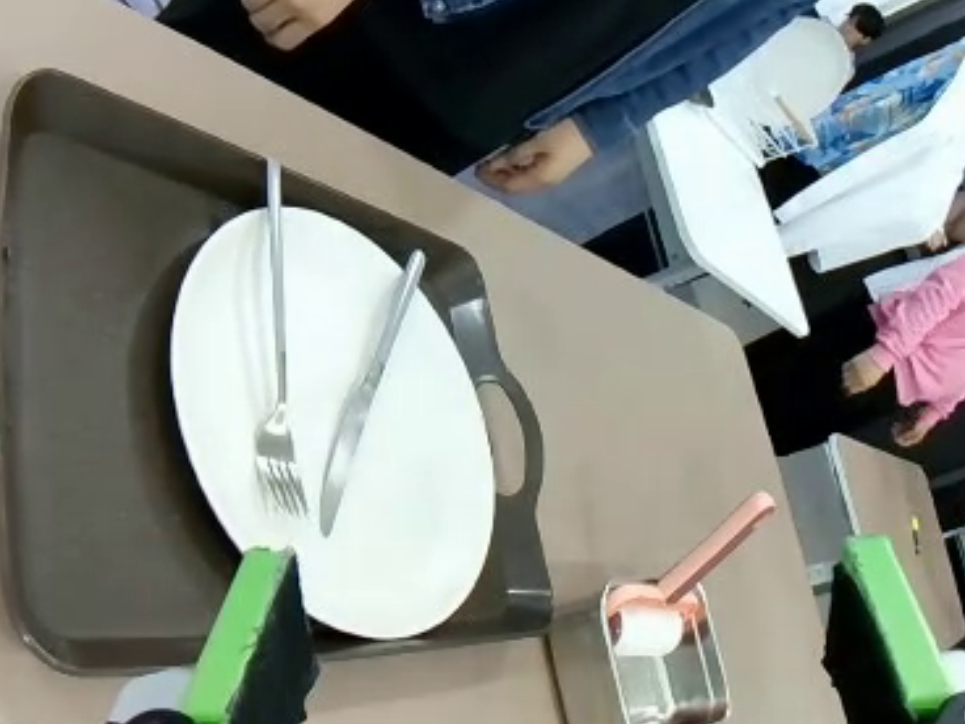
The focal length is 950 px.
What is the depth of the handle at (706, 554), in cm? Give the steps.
Actual size ≈ 10.5 cm
Edges: (664, 595), (769, 496)
Size in the image = √((769 - 664)² + (595 - 496)²) = 144 px
Depth = focal length × actual size / size in the image = 950 × 10.5 / 144 = 69.3 cm
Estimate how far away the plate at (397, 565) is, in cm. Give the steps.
Actual size ≈ 25.2 cm
Edges: (231, 220), (433, 626)
Size in the image = √((433 - 231)² + (626 - 220)²) = 453 px
Depth = focal length × actual size / size in the image = 950 × 25.2 / 453 = 52.8 cm
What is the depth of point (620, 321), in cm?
97.2
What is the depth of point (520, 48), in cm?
74.9
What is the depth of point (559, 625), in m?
0.633
